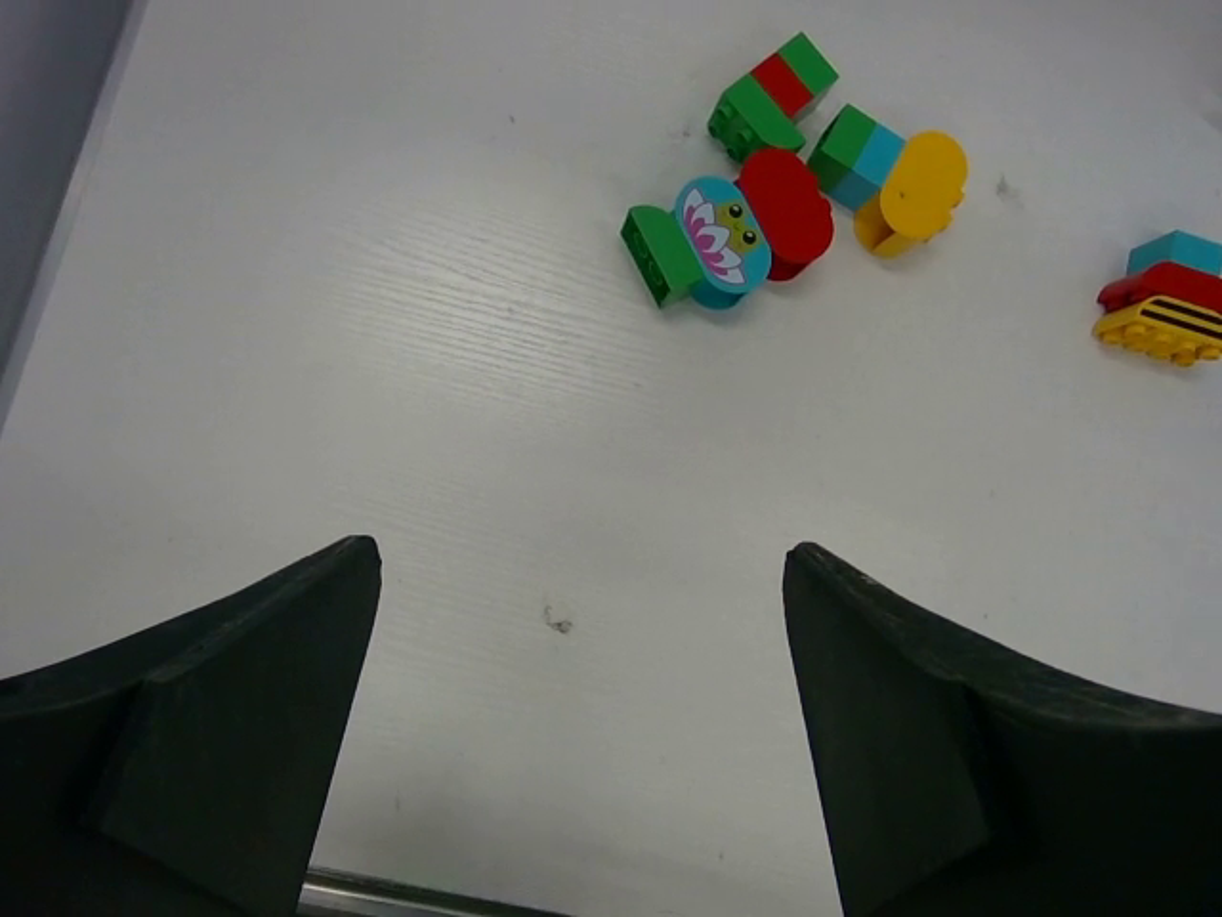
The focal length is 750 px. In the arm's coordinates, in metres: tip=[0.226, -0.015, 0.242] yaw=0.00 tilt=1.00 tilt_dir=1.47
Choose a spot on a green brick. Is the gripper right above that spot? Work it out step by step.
Green brick: pixel (799, 52)
Spot straight below the gripper: (527, 555)
Error right in the image ~ 0.136 m
Error up in the image ~ 0.260 m
Image right, in the arm's axes = (cos(yaw), sin(yaw)) = (cos(0.00), sin(0.00)) = (1.000, 0.000)
Image up, in the arm's axes = (-sin(yaw), cos(yaw)) = (0.000, 1.000)
Move = error right * image right + error up * image up = 0.136 * (1.000, 0.000) + 0.260 * (0.000, 1.000) = (0.136, 0.260) m
Target = tip + move = (0.226, -0.015) + (0.136, 0.260) = (0.362, 0.245) m
Distance to move = sqrt(0.136**2 + 0.260**2) = 0.293 m
Lined up (within 0.02 m)? 0.293 >= 0.02, so no
